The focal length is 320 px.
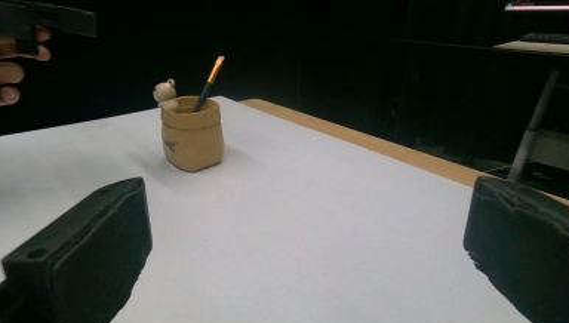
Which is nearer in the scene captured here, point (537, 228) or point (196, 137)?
point (537, 228)

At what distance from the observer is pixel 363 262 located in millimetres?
268

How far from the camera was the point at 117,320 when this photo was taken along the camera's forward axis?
8.27 inches

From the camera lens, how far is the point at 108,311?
0.221 ft

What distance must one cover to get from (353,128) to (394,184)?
4.588 ft

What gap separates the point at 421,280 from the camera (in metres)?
0.252

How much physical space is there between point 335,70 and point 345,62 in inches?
2.43

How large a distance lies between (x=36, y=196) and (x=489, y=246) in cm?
41.4

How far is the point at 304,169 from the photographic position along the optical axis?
418mm

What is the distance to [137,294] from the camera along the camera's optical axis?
230 mm

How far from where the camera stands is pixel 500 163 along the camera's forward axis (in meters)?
1.905

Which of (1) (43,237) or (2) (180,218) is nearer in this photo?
(1) (43,237)

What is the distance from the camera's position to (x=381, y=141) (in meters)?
0.564

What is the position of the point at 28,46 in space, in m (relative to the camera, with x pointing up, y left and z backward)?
(0.114, 0.252, -0.311)

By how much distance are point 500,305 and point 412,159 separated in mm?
289

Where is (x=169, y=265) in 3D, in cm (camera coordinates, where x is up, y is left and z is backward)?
(-8.5, 9.3, -25.7)

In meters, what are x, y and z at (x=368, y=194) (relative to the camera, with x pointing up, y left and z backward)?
(-0.038, -0.095, -0.368)

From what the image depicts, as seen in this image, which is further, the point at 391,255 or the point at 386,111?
the point at 386,111

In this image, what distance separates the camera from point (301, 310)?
0.223 metres

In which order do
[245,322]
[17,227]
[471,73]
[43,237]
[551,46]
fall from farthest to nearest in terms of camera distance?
[471,73]
[551,46]
[17,227]
[245,322]
[43,237]

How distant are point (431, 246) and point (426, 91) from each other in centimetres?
201.4

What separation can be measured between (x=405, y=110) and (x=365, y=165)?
1320 millimetres

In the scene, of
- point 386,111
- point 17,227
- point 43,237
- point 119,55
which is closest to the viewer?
point 43,237
